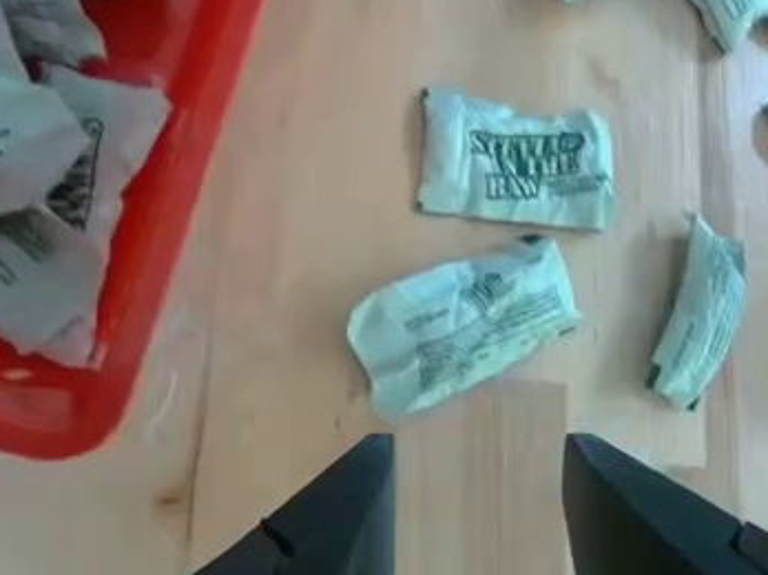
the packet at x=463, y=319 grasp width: 1.1 inches
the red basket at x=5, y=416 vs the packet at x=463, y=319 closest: the red basket
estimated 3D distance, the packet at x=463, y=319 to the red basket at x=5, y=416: 3.8 inches
